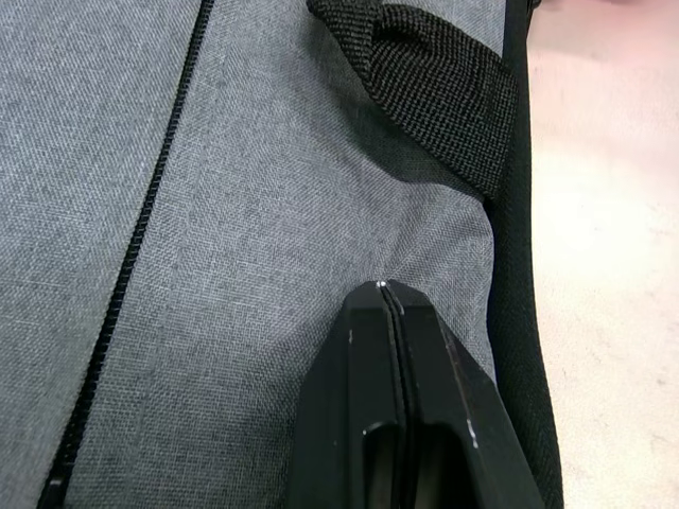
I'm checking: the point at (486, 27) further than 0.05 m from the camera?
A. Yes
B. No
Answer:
A
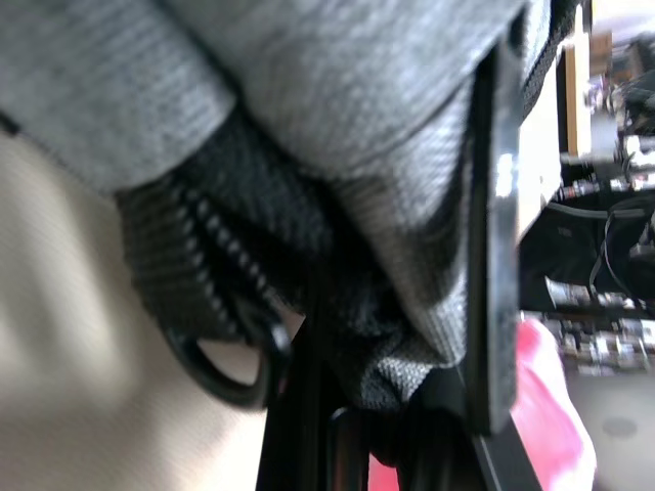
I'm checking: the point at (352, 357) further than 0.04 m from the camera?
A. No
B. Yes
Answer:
B
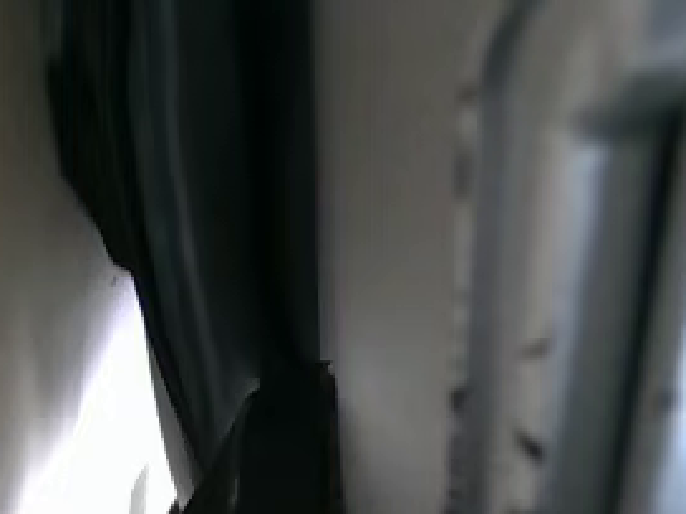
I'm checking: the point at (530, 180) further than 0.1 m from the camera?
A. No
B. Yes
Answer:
A
